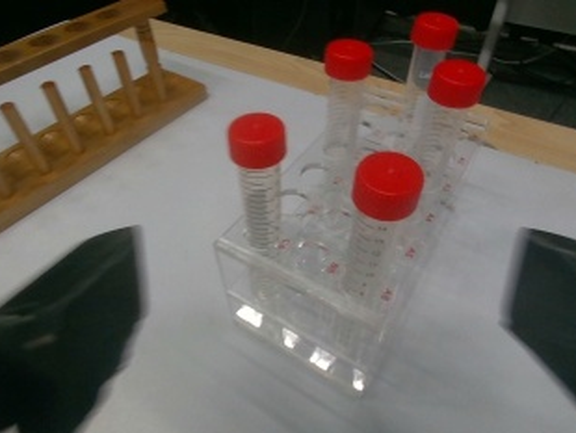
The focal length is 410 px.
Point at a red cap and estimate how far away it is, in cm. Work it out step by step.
Pixel: (389, 175)
Edge pixels: (353, 186), (422, 186)
Span in pixels = 422 − 353 = 69 px
Physical span ≈ 2.0 cm
Distance = focal length × physical span / span in pixels = 410 × 2.0 / 69 = 11.9 cm
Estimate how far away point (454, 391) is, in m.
0.200
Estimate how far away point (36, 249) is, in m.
0.274
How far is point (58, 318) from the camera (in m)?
0.061
